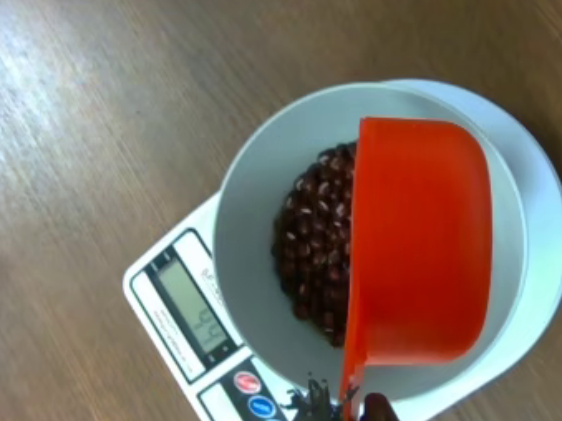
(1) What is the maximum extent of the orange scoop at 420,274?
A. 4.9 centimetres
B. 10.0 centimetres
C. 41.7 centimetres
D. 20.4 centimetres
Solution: A
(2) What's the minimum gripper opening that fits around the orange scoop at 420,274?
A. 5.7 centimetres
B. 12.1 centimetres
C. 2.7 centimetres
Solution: C
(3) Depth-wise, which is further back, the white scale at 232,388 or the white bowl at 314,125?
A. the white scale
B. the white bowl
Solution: A
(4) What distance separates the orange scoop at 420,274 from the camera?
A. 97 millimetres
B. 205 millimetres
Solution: A
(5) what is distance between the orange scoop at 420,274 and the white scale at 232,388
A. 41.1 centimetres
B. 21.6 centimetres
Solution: B
